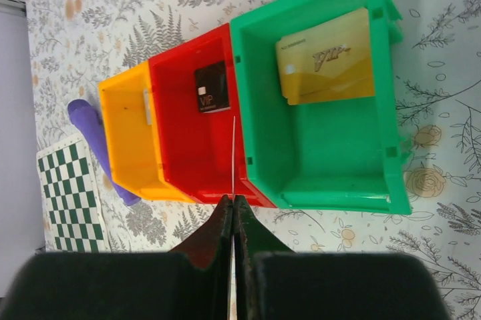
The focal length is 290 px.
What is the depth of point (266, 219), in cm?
35.2
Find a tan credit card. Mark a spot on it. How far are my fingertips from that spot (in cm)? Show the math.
Where the fingertips would meet: pixel (234, 198), depth ≈ 14.9 cm
Tan credit card: pixel (324, 58), depth ≈ 25.4 cm
Forward = object depth - fingertip depth = 25.4 - 14.9 = 10.5 cm
Right of the fingertips ≈ 7.9 cm
Down from the fingertips ≈ -11.1 cm
Total distance = sqrt(forward^2 + right^2 + down^2) = sqrt(10.5^2 + 7.9^2 + (-11.1)^2) = 17.2 cm
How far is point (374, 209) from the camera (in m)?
0.23
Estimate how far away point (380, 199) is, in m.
0.23
